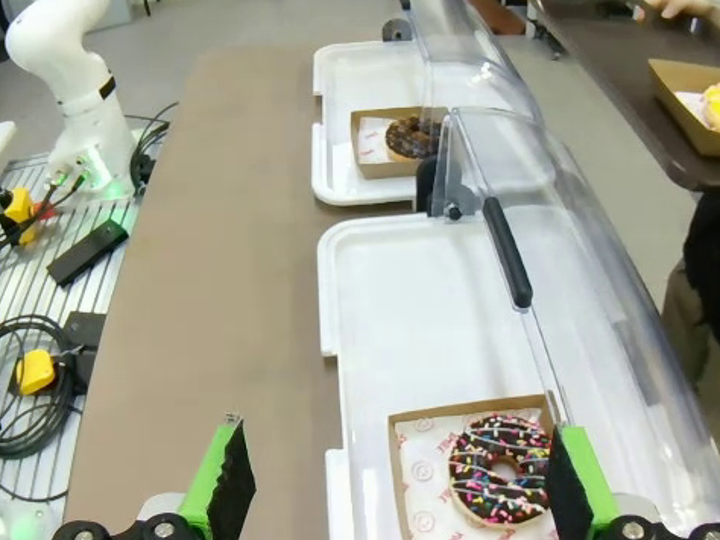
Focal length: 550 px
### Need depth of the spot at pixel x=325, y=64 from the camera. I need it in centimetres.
approx. 91.0 cm

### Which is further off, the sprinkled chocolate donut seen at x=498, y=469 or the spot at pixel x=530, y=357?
the spot at pixel x=530, y=357

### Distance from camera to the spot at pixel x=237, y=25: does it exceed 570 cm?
nope

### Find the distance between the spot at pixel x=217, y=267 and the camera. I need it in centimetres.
approx. 63.1 cm

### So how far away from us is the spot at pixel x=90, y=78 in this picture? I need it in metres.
approx. 0.857 m

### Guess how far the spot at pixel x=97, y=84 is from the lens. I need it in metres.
approx. 0.877 m

